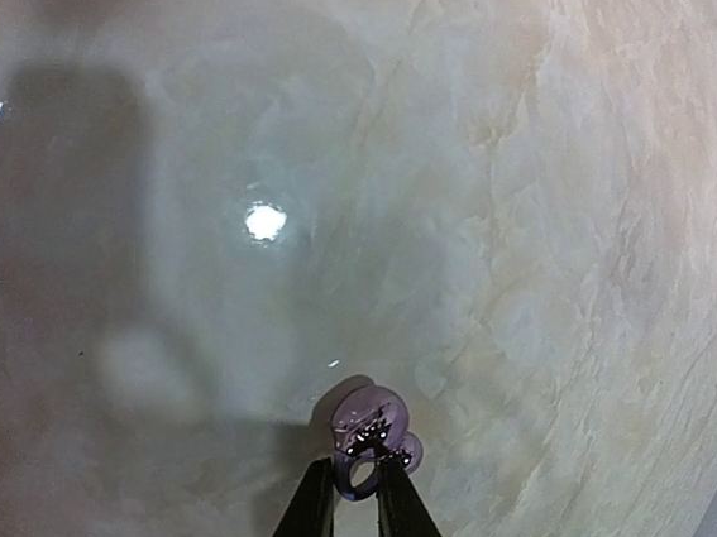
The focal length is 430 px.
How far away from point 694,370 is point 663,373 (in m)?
0.056

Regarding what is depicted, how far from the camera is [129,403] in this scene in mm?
82

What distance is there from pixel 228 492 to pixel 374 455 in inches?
1.51

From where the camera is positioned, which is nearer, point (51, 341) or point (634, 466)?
point (51, 341)

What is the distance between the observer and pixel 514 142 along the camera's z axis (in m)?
0.116

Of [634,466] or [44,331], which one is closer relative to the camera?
[44,331]

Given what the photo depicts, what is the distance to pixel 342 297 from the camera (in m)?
0.100

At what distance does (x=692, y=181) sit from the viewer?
0.567 ft

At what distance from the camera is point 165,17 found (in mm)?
74

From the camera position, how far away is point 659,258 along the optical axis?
16.2 cm

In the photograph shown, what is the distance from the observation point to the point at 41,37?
63 millimetres

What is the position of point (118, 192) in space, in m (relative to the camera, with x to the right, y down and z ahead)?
(-0.048, -0.015, 0.076)

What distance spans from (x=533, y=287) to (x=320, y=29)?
3.75 inches

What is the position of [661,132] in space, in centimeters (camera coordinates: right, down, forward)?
(13.7, -6.0, 15.4)

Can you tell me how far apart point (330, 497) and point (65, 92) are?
0.099m

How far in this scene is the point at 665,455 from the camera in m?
0.209

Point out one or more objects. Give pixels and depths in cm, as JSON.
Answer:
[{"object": "earbud", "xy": [369, 425], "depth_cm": 10.7}]

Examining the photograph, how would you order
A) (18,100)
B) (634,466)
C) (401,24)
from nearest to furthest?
1. (18,100)
2. (401,24)
3. (634,466)
